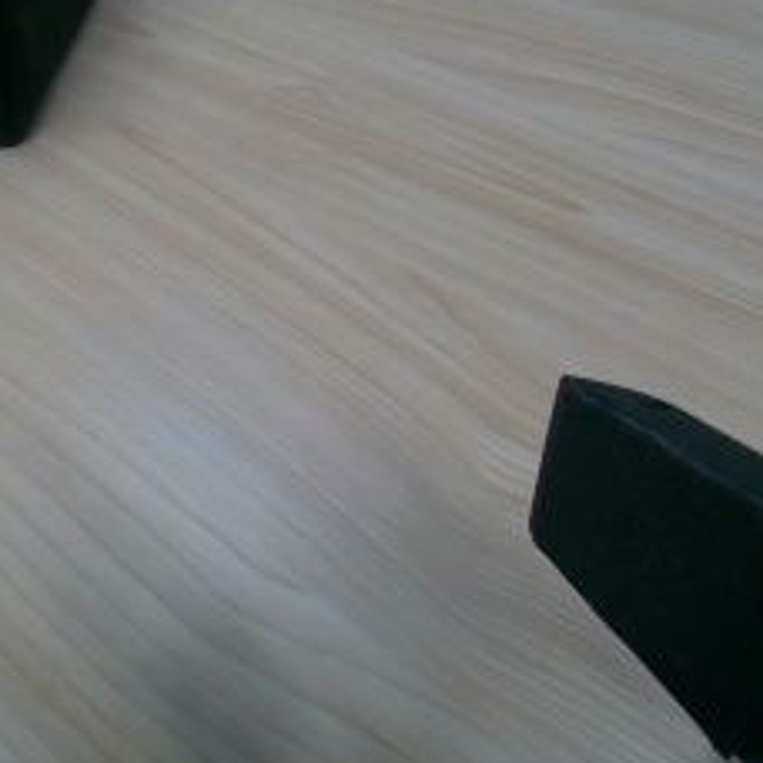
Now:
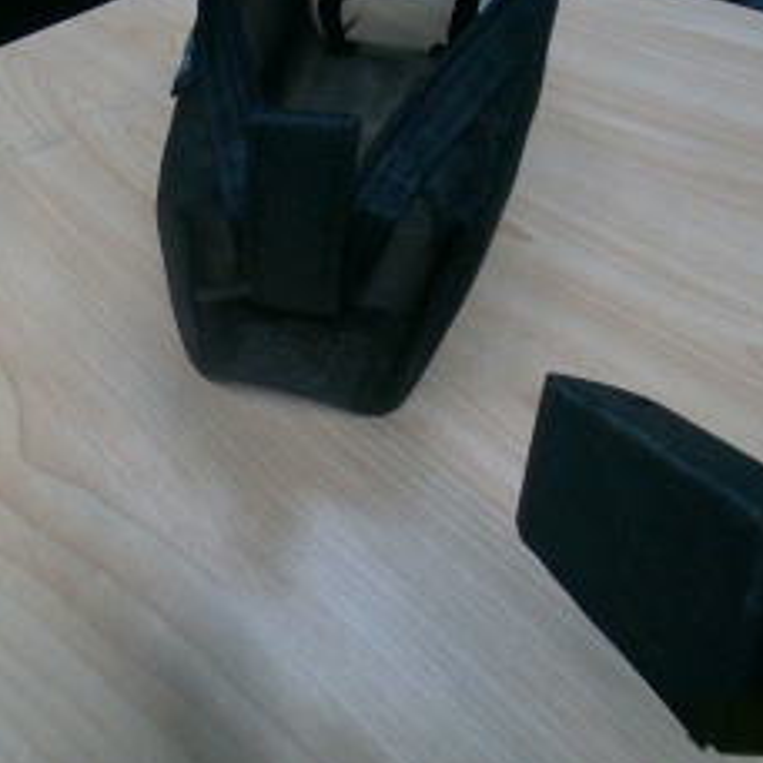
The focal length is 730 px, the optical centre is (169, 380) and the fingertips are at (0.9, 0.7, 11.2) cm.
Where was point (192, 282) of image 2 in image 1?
out of view
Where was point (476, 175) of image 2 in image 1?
out of view
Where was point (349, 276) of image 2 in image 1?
out of view
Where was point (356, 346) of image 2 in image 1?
out of view
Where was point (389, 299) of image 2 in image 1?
out of view
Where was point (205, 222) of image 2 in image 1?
out of view
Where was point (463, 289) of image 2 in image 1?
[57, 45]
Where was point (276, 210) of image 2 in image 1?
out of view
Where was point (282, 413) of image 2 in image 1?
out of view
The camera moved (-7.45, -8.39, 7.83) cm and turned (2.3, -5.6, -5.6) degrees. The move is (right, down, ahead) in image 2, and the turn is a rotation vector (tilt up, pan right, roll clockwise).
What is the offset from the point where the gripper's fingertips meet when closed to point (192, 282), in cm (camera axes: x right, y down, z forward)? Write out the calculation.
Same point in image 1: out of view, so can't triangulate
Depth ~ 16.6 cm
Right of the camera = (x - centre x) * depth / focal length = (192 - 169) * 16.6 / 730 = 0.5 cm
Down from the camera = (y - centre y) * depth / focal length = (282 - 380) * 16.6 / 730 = -2.2 cm
Offset = (right, down, depth) - fingertips = (0.5, -2.2, 16.6) - (0.9, 0.7, 11.2) = (-0.4, -2.9, 5.4) cm
Between the fingers? no
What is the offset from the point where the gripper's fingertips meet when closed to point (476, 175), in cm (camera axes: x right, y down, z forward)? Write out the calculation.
Same point in image 1: out of view, so can't triangulate
Depth ~ 14.6 cm
Right of the camera = (x - centre x) * depth / focal length = (476 - 169) * 14.6 / 730 = 6.1 cm
Down from the camera = (y - centre y) * depth / focal length = (175 - 380) * 14.6 / 730 = -4.1 cm
Offset = (right, down, depth) - fingertips = (6.1, -4.1, 14.6) - (0.9, 0.7, 11.2) = (5.2, -4.8, 3.4) cm
Between the fingers? no
